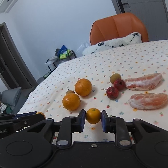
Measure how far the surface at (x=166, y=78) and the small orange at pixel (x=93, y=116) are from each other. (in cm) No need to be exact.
~19 centimeters
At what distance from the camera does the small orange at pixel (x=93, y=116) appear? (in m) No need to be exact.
~0.12 meters
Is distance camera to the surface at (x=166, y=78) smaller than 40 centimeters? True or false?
True
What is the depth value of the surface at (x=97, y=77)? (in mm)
~302 millimeters
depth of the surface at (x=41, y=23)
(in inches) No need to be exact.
~72 inches
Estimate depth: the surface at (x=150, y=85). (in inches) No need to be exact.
~7 inches
